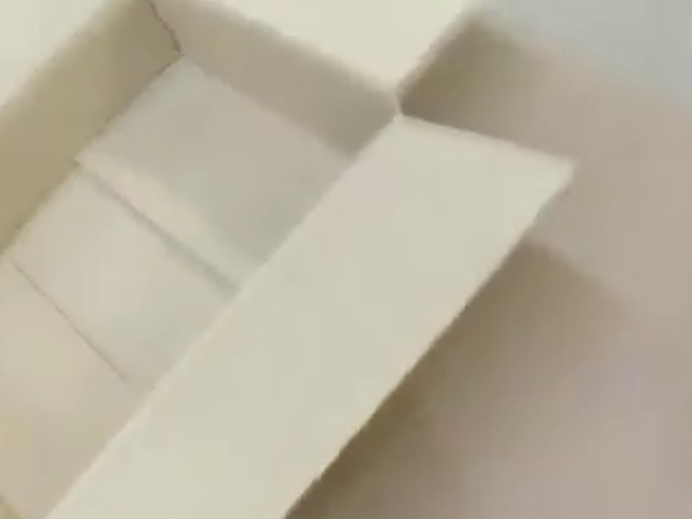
* **distance between the spot at (x=207, y=176) and the open brown cardboard box seen at (x=140, y=299):** 103 mm
* **sensor-to-open brown cardboard box seen at (x=140, y=299) distance:** 543 mm
* **nearer the camera, the spot at (x=93, y=66) or the spot at (x=690, y=97):** the spot at (x=93, y=66)
* **the spot at (x=207, y=176) z distance from camera:** 574 mm
* **estimated depth of the spot at (x=268, y=360):** 377 mm
